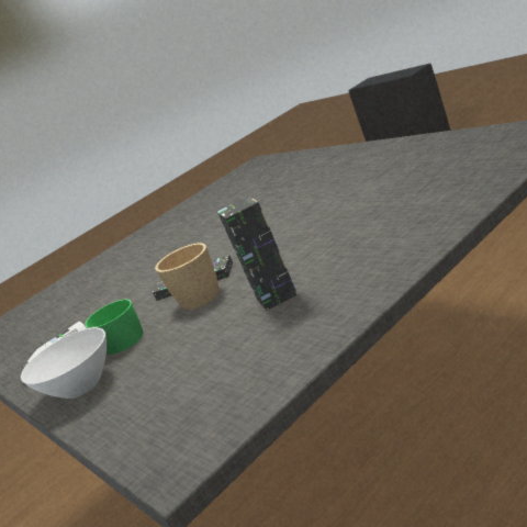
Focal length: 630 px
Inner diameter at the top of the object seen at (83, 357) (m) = 0.149
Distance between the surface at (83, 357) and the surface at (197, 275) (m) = 0.247
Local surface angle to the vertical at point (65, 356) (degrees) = 32
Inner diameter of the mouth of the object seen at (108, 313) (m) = 0.088
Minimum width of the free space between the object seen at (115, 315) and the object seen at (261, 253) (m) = 0.223
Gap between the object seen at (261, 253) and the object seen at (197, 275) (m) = 0.102
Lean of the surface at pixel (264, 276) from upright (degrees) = 0
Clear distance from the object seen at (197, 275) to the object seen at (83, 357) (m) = 0.148
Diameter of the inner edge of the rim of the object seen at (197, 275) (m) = 0.095
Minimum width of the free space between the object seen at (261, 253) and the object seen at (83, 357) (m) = 0.256
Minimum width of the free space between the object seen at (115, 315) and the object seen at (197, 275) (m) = 0.069
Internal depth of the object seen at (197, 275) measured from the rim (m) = 0.086
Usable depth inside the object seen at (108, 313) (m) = 0.056
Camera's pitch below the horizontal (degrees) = 21
